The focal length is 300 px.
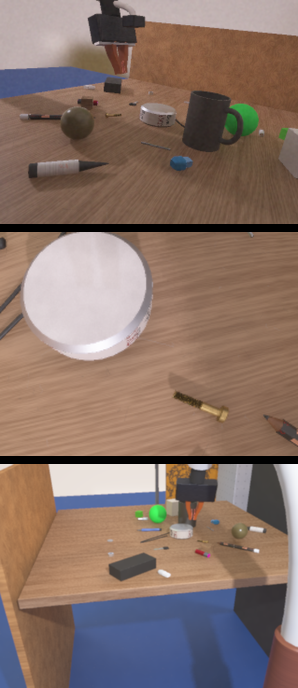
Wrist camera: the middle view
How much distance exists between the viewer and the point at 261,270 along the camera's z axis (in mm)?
220

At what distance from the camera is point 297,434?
185 mm

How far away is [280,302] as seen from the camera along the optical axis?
21.5cm

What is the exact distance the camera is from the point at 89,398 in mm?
198

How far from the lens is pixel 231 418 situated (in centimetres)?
19.7

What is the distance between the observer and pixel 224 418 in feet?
0.610
